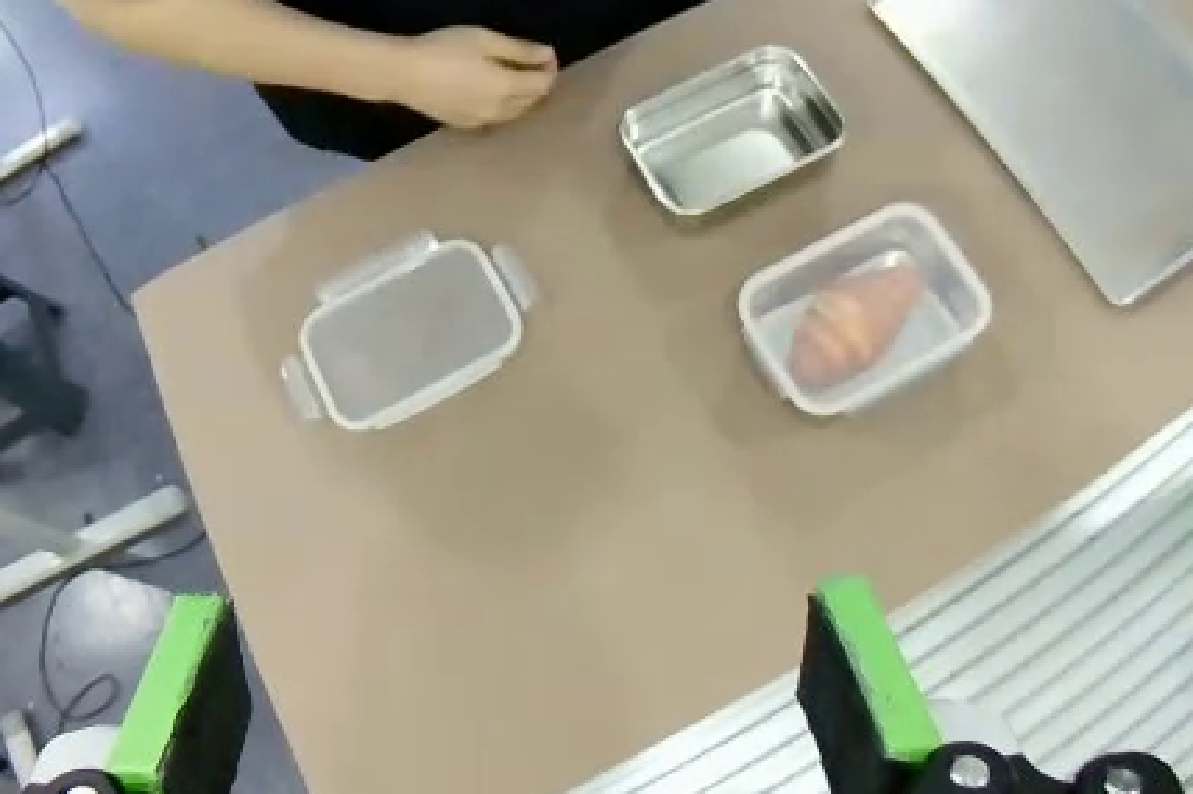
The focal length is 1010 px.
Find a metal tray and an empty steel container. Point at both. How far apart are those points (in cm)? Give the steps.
Metal tray: at (1091, 98), depth: about 88.7 cm
Empty steel container: at (728, 132), depth: about 93.0 cm
Gap in the image plane: about 37.7 cm
Depth gap = 93.0 - 88.7 = 4.3 cm
Distance = sqrt(gap in the image plane^2 + depth gap^2) = sqrt(37.7^2 + 4.3^2) = 37.9 cm
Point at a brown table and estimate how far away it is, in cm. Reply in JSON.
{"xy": [556, 572], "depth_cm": 79.4}
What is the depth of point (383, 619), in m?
0.80
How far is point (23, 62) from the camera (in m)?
2.37
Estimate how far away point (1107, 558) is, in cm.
84.8
